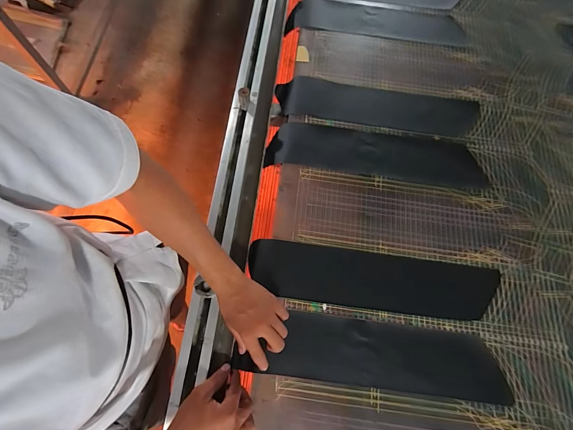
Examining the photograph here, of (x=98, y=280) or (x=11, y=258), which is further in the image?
(x=98, y=280)

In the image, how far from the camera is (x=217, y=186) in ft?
1.863

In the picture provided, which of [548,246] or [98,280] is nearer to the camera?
[98,280]

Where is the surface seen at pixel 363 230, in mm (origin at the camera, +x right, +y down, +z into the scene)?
(150, 32, 585)

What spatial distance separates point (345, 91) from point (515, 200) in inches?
16.82

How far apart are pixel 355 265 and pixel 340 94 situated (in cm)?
38.3

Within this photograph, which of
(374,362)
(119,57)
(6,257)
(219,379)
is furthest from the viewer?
(119,57)

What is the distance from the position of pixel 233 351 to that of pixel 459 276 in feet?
1.436

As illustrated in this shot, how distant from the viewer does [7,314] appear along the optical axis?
0.193 metres

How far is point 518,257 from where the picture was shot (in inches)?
23.41

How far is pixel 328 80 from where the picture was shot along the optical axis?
0.713 meters

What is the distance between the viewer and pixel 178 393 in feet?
1.423

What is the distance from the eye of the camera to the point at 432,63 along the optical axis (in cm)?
75.1

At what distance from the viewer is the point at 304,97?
0.672 meters

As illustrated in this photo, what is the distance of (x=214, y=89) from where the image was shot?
62.96 inches

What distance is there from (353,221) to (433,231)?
0.528 ft

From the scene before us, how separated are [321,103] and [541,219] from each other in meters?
0.512

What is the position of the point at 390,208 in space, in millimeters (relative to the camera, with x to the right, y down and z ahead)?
(209, -14, 605)

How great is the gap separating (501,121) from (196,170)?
4.196 feet

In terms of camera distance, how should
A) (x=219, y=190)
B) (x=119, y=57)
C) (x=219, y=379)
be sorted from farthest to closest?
(x=119, y=57) → (x=219, y=190) → (x=219, y=379)

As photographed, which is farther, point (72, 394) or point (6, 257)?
point (72, 394)

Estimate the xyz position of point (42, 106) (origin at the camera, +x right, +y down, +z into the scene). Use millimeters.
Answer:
(-182, -81, 207)

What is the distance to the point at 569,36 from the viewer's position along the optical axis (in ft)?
2.721
